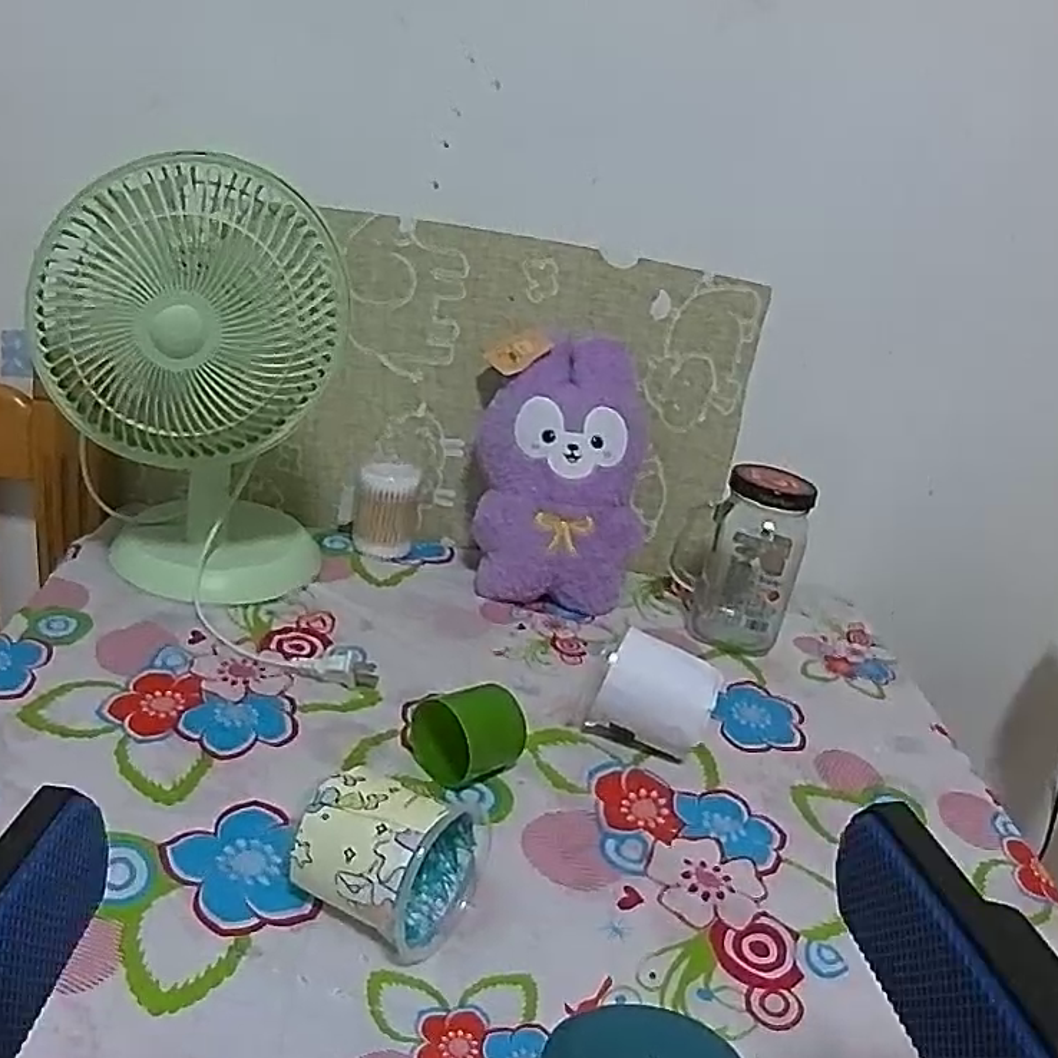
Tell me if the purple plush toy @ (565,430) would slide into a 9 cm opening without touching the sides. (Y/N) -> N.
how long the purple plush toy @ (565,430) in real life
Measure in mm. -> 219 mm.
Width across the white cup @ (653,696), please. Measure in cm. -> 7.2 cm.
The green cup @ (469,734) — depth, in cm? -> 47.2 cm.
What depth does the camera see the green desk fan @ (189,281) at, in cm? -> 51.5 cm.
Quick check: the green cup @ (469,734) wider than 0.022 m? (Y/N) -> Y.
